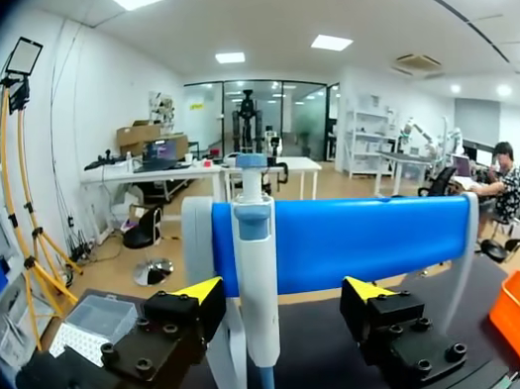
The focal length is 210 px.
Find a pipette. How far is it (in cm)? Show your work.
Position in the image: (254, 271)
Endpoints: (237, 277), (277, 275)
Size in the image = √((277 - 237)² + (277 - 275)²) = 40 px
Real size ≈ 2.3 cm
Distance from the camera = focal length × real size / size in the image = 210 × 2.3 / 40 = 12.1 cm
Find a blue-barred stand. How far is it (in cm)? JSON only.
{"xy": [370, 240], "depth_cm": 15.2}
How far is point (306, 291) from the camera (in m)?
0.15
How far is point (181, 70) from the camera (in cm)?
407.0
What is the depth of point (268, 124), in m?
5.36
